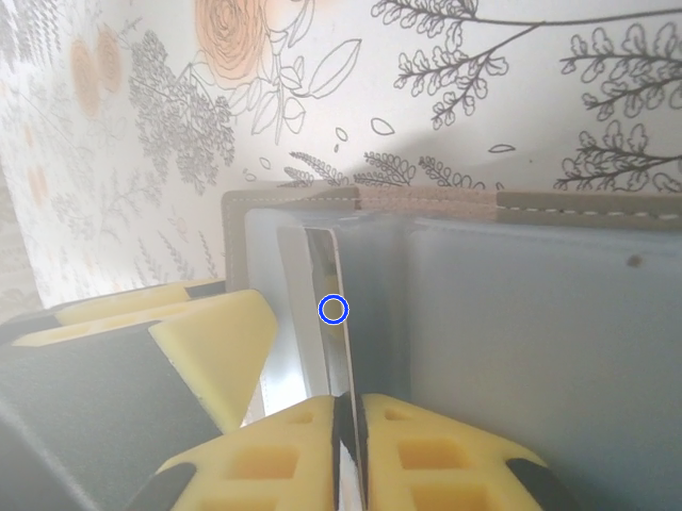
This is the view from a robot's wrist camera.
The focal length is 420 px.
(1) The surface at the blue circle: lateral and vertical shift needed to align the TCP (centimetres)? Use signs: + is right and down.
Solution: +0, -1
